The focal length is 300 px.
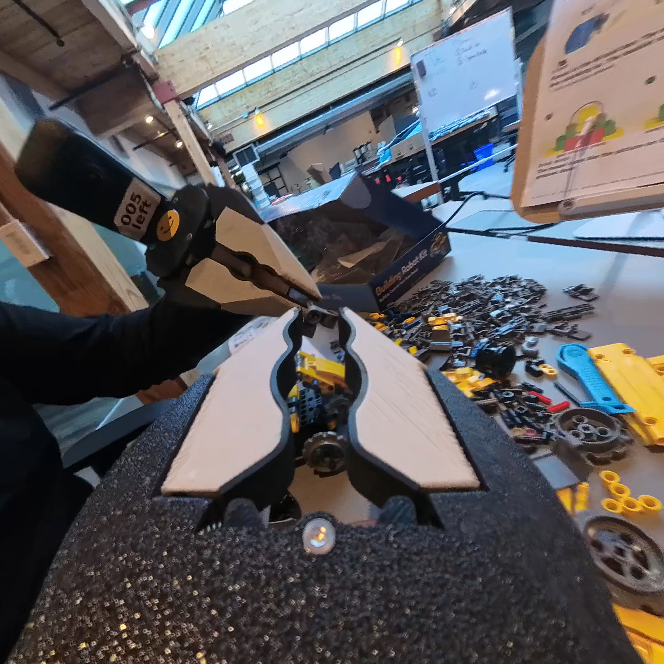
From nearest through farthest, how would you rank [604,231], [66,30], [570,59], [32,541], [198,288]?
[198,288], [32,541], [570,59], [604,231], [66,30]

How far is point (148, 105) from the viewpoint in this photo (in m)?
4.42

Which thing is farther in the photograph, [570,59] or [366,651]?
[570,59]

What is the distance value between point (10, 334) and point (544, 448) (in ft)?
1.79

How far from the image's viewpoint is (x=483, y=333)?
0.34 metres

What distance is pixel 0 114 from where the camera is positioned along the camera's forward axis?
0.87m

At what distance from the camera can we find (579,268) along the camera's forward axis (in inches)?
15.30

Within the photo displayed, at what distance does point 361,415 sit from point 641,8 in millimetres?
522

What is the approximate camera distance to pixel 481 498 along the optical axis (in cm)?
6.2

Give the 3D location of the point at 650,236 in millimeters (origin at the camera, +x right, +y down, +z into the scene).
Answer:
(377, -112, 379)

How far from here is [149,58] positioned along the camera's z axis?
4084mm

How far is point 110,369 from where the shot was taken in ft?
1.34

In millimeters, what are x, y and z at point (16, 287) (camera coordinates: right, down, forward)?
(-3049, -427, 2845)

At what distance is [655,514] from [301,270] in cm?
22.6

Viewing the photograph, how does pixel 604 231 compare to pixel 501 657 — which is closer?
pixel 501 657

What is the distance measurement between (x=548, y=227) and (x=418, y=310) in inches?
11.37

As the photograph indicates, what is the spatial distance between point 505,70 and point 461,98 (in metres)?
0.43

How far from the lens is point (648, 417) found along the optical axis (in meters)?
0.19

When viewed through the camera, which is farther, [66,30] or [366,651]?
[66,30]

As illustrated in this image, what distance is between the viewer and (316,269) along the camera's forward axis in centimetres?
61.2

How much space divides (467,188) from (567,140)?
4.56m

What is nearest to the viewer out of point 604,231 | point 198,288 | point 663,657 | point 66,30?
point 663,657

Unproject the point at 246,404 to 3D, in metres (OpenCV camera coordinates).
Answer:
(-0.024, 0.020, 0.082)
